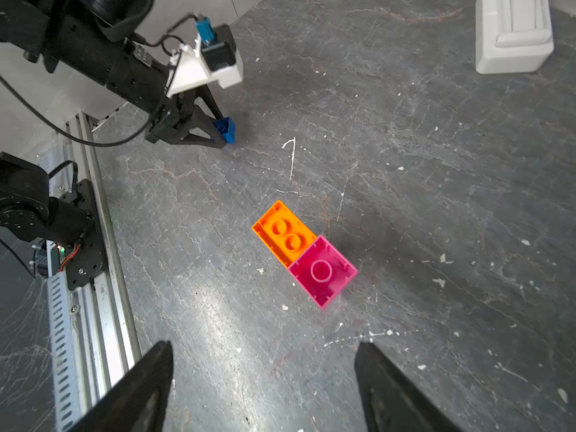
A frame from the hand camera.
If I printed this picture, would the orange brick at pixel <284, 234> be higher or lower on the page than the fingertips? higher
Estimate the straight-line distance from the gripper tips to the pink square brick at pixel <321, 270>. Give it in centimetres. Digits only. 7.4
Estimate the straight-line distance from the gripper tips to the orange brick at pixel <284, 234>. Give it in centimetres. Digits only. 10.4
